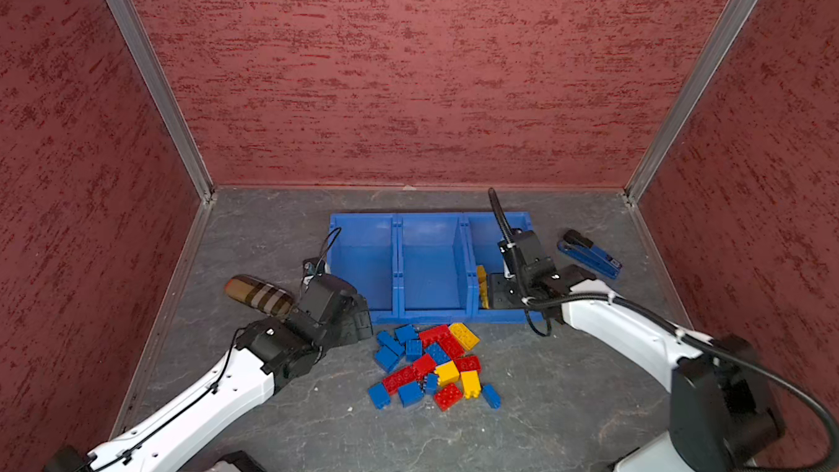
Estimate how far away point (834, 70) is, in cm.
69.6
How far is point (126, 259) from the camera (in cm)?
92.2
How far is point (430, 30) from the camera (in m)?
0.912
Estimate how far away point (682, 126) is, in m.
1.068
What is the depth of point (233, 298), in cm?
100.7
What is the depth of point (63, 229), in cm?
75.2
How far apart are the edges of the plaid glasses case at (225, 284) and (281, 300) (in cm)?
14.0
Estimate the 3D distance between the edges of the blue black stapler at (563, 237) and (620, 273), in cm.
15.0
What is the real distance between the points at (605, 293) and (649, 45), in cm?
64.8
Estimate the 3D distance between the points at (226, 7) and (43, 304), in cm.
62.7
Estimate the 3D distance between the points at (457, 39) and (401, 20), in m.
0.124
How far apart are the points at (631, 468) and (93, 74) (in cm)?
109.9
